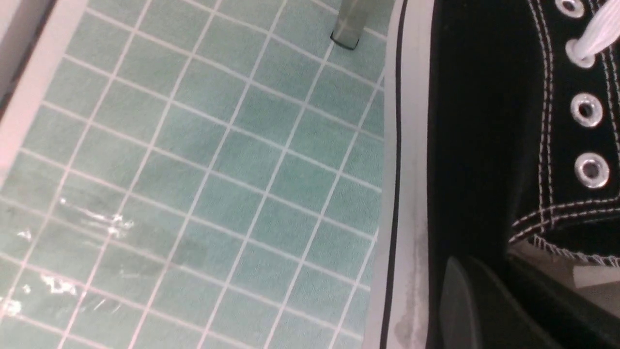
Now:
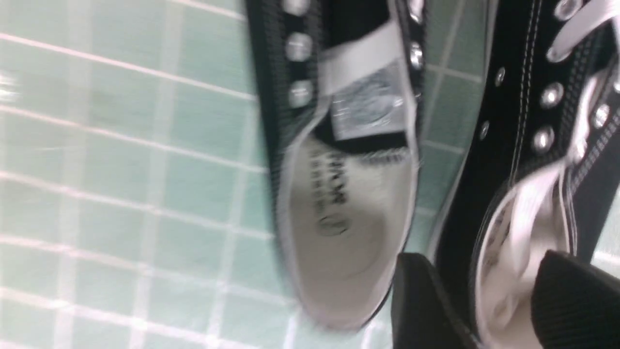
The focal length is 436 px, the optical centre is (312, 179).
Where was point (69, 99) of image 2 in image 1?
[166, 245]
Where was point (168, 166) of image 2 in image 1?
[226, 304]
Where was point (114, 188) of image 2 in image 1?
[179, 316]
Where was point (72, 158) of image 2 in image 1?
[154, 288]
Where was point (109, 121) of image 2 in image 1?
[190, 265]
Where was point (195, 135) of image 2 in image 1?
[251, 284]
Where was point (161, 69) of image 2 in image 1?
[239, 234]
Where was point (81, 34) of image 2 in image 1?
[188, 203]
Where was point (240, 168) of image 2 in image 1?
[279, 312]
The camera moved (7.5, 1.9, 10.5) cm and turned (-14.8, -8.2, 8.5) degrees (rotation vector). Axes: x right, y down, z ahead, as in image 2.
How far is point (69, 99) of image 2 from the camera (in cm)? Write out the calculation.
Match in image 1: (166, 245)
Lens distortion: small
Without the rotation = (166, 245) rotated by (14.8, 8.2, -8.5) degrees = (236, 147)
Shift in x = 236 - 69 = 167 px
Pixels from centre = 236 - 312 = -76 px
Depth = (focal length * move right - pixels from centre * move ahead) / shift = (436 * 7.5 - (-76) * 10.5) / 167 = (3270 - (-798)) / 167 = 4068 / 167 = 24.4 cm
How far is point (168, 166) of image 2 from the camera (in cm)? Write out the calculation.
Match in image 1: (226, 304)
Lens distortion: small
Without the rotation = (226, 304) rotated by (14.8, 8.2, -8.5) degrees = (302, 193)
Shift in x = 302 - 168 = 134 px
Pixels from centre = 302 - 312 = -10 px
Depth = (focal length * move right - pixels from centre * move ahead) / shift = (436 * 7.5 - (-10) * 10.5) / 134 = (3270 - (-105)) / 134 = 3375 / 134 = 25.2 cm
